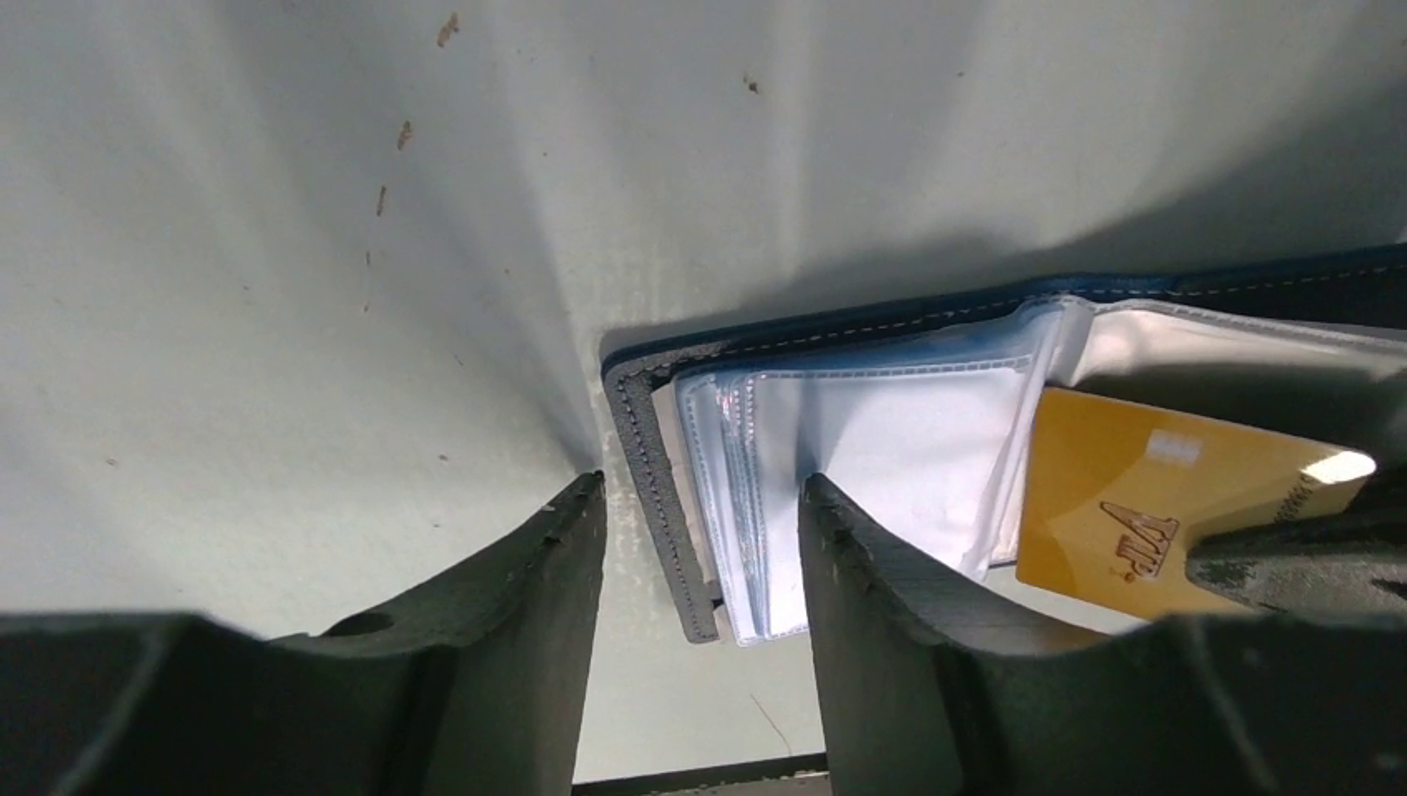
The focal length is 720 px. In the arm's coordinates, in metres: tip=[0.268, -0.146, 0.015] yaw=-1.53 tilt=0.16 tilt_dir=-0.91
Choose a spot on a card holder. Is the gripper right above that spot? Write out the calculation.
Card holder: pixel (1346, 289)
Spot straight below the gripper: (700, 490)
Gap right in the picture ≈ 0.123 m
Gap up in the picture ≈ 0.039 m
Picture right, in the arm's axes = (cos(yaw), sin(yaw)) = (cos(-1.53), sin(-1.53)) = (0.041, -0.999)
Picture up, in the arm's axes = (-sin(yaw), cos(yaw)) = (0.999, 0.041)
Move = gap right × picture right + gap up × picture up = 0.123 × (0.041, -0.999) + 0.039 × (0.999, 0.041) = (0.044, -0.121) m
Goal = tip + move = (0.268, -0.146) + (0.044, -0.121) = (0.312, -0.267) m
Length of the move = √(0.044² + (-0.121)²) = 0.129 m
Lined up (within 0.02 m)? 0.129 ≥ 0.02, so no
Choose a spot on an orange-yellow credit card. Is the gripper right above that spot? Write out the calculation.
Orange-yellow credit card: pixel (1150, 476)
Spot straight below the gripper: (700, 490)
Gap right in the picture ≈ 0.090 m
Gap up in the picture ≈ 0.005 m
Picture right, in the arm's axes = (cos(yaw), sin(yaw)) = (cos(-1.53), sin(-1.53)) = (0.041, -0.999)
Picture up, in the arm's axes = (-sin(yaw), cos(yaw)) = (0.999, 0.041)
Move = gap right × picture right + gap up × picture up = 0.090 × (0.041, -0.999) + 0.005 × (0.999, 0.041) = (0.009, -0.090) m
Goal = tip + move = (0.268, -0.146) + (0.009, -0.090) = (0.277, -0.236) m
Length of the move = √(0.009² + (-0.090)²) = 0.090 m
Lined up (within 0.02 m)? 0.090 ≥ 0.02, so no
